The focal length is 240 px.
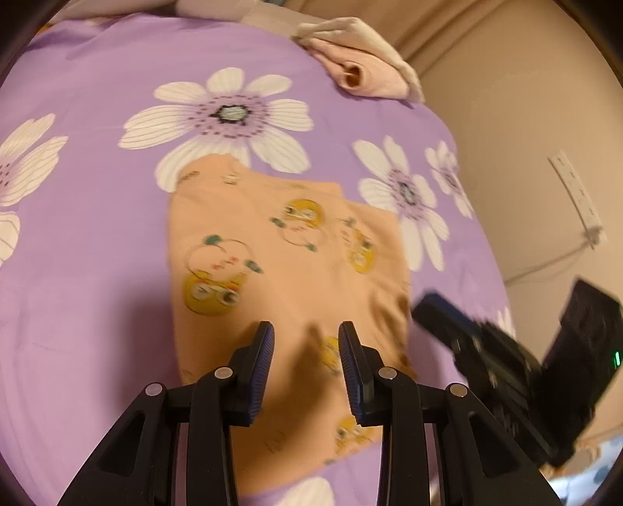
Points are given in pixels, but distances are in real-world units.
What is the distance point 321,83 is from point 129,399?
484 millimetres

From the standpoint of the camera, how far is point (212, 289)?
0.13m

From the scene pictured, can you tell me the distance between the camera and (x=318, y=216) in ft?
0.63

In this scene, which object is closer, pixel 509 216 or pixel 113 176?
pixel 113 176

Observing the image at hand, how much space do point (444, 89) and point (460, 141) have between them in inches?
13.73

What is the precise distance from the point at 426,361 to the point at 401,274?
11.6 centimetres

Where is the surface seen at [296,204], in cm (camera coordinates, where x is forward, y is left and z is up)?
(19.1, 1.2, 5.2)

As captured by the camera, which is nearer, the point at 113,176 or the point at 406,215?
the point at 113,176

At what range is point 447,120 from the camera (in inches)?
35.68

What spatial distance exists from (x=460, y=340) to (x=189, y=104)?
34.7 cm

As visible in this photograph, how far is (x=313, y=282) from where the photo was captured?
173mm

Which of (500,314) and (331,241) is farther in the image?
(500,314)

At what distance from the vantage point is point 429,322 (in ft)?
0.44

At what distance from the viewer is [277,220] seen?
0.576 ft

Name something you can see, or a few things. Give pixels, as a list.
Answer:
- purple flowered sheet [97,241]

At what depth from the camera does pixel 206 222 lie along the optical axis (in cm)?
14.3

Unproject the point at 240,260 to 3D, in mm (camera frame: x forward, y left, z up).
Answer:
(144, 44, 4)

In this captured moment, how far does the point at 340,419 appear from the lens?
5.47 inches
